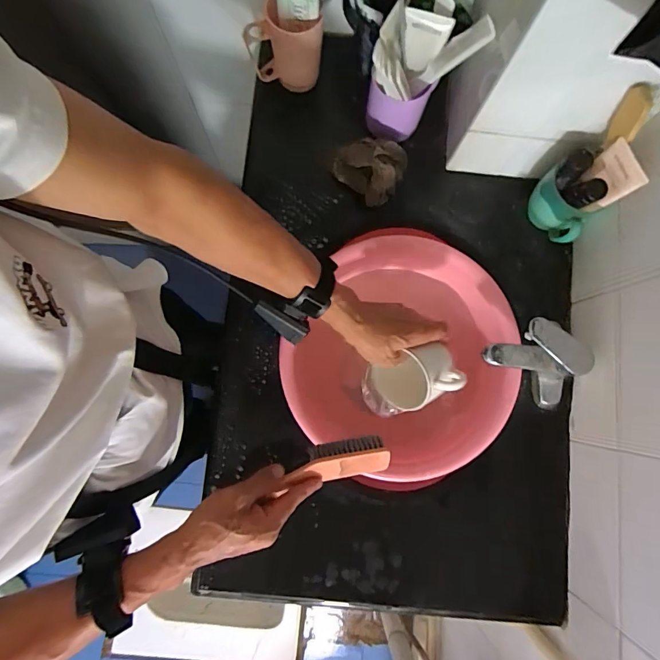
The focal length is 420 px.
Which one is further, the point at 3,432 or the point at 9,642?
the point at 9,642

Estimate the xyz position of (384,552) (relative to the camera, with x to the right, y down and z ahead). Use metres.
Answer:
(0.073, 0.298, 0.560)

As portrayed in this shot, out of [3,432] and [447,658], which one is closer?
[3,432]

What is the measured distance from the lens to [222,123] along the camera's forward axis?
0.909m

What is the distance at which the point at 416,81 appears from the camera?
0.581 m

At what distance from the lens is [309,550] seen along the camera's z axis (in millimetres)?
558

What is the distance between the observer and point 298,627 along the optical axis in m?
1.266

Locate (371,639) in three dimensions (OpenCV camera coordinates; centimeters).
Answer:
(12.3, 91.8, 124.2)

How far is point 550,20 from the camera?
1.275 feet

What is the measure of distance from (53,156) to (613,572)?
2.283ft

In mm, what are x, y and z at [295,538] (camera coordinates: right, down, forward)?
(-46, 280, 561)

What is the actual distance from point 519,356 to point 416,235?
8.93 inches

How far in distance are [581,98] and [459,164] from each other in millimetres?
185

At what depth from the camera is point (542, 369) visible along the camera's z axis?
55.9 centimetres

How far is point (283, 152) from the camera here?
2.082 feet

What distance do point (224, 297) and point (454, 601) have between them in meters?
0.514

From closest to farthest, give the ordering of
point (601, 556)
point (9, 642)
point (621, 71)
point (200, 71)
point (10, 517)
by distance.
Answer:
point (10, 517), point (9, 642), point (621, 71), point (601, 556), point (200, 71)

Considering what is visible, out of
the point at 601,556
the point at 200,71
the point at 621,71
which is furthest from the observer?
the point at 200,71

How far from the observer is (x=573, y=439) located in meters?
0.589

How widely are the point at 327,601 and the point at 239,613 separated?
2.970ft

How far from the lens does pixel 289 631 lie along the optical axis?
123.6 cm

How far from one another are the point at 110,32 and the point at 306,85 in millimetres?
343

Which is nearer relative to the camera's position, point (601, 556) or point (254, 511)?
point (254, 511)
